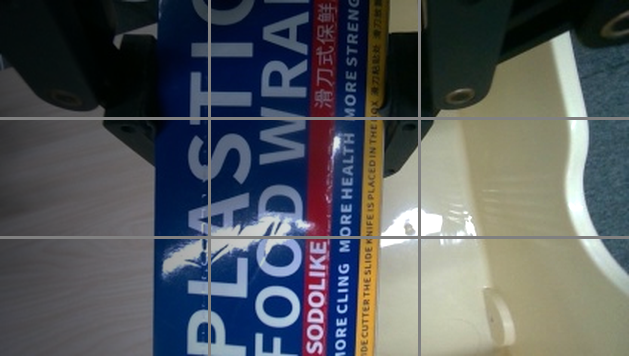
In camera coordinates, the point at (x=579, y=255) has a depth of 19.0 cm.
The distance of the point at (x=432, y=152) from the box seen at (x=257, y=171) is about 29.2 cm.
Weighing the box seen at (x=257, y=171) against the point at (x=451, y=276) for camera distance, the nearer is the box seen at (x=257, y=171).
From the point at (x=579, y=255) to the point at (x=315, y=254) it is 19.6 cm.
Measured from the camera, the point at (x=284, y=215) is 7.8 cm away.
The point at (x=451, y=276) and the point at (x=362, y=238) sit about 29.4 cm from each other.
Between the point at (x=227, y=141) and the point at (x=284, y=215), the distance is 2.2 cm.
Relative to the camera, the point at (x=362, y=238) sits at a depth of 7.7 cm.
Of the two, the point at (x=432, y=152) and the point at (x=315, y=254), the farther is the point at (x=432, y=152).
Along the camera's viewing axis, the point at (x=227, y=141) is 7.7 cm out.
